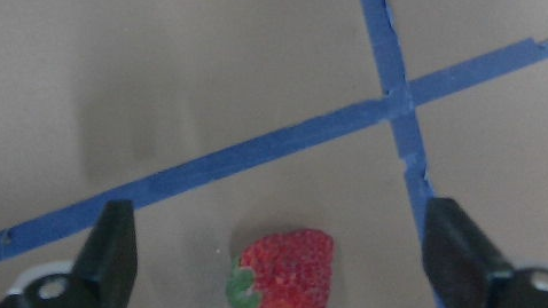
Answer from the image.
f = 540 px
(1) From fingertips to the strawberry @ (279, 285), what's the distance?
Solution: 2.2 cm from the fingertips.
